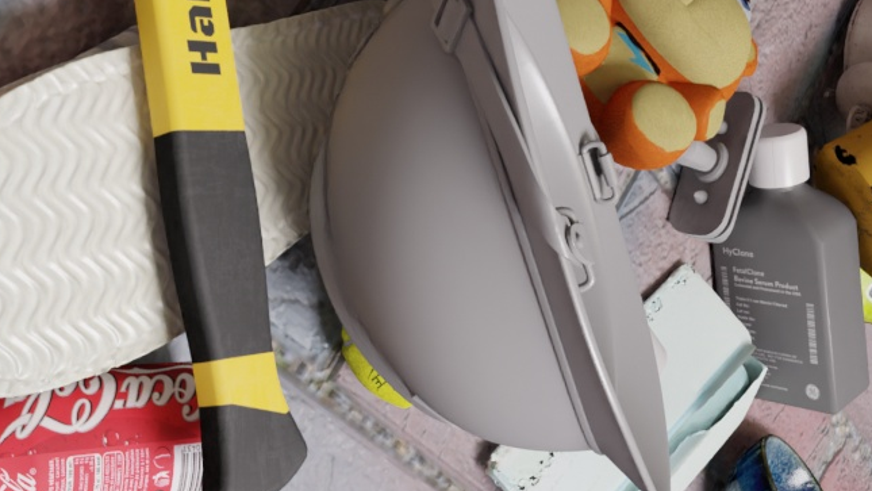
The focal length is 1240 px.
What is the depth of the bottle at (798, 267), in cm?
77.0
